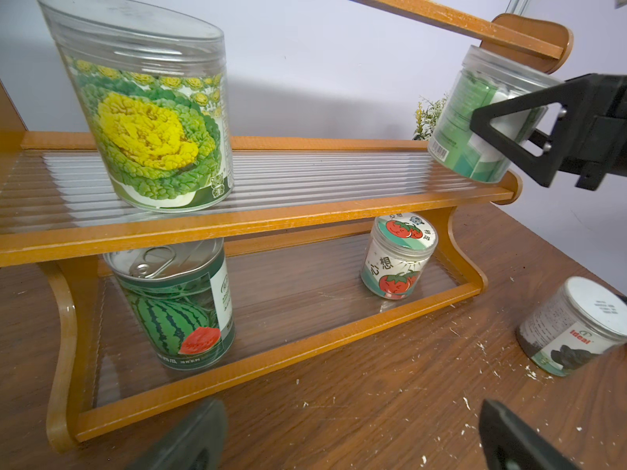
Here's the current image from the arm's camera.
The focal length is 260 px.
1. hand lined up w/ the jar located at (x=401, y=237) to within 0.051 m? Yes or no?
no
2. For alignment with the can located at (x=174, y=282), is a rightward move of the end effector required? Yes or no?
no
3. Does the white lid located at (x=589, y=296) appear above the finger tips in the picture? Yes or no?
yes
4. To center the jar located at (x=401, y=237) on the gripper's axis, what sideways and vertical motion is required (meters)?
0.063 m to the right / 0.037 m down
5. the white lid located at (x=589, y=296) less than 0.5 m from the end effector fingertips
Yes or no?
yes
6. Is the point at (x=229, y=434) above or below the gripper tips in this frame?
below
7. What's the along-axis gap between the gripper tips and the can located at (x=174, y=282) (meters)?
0.091 m
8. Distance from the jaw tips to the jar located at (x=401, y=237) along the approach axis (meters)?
0.228 m
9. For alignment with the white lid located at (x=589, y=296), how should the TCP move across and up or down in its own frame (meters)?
0.292 m to the right / 0.097 m down
